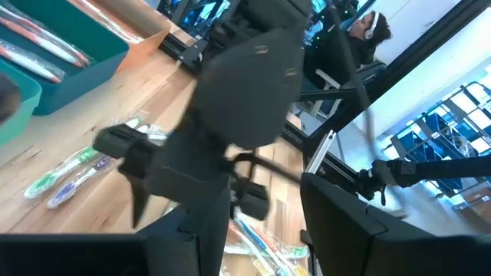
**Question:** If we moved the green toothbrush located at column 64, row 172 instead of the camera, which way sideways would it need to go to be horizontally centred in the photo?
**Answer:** right

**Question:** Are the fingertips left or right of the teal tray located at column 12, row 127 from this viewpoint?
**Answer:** right

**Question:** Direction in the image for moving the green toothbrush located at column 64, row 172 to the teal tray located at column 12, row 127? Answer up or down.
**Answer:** up

